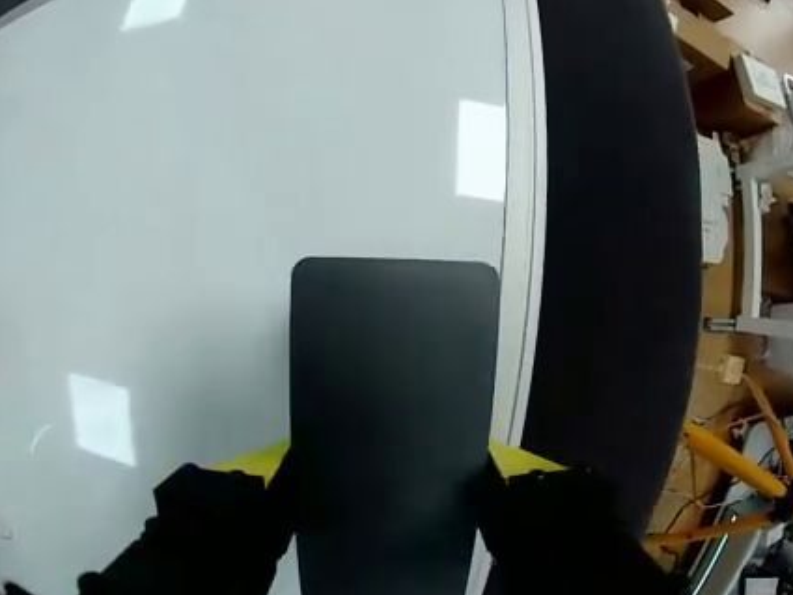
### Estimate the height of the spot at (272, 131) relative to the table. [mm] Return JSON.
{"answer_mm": 0}

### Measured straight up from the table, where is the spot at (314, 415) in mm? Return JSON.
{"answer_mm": 62}

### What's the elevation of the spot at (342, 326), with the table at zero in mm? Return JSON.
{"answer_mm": 62}

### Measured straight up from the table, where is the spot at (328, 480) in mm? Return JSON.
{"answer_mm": 64}

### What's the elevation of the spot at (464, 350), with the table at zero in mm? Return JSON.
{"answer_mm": 63}

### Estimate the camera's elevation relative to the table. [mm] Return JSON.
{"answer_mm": 154}

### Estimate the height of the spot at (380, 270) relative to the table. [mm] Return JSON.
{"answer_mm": 61}

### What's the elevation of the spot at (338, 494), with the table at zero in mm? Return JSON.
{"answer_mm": 64}

